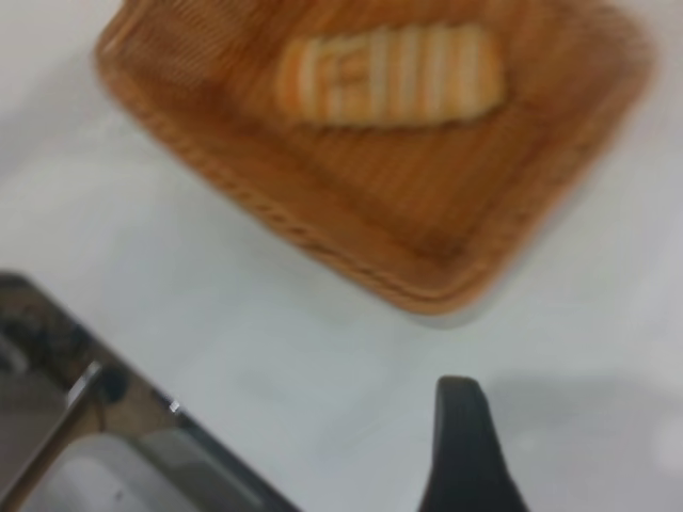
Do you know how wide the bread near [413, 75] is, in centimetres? Looks like 6.1cm.
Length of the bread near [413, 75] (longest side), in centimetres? My estimate is 14.6cm.
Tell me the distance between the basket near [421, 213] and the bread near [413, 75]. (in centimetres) Just about 8.9cm.
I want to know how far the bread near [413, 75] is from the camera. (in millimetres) That's 404mm.
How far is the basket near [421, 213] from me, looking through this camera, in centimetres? 43.3cm.
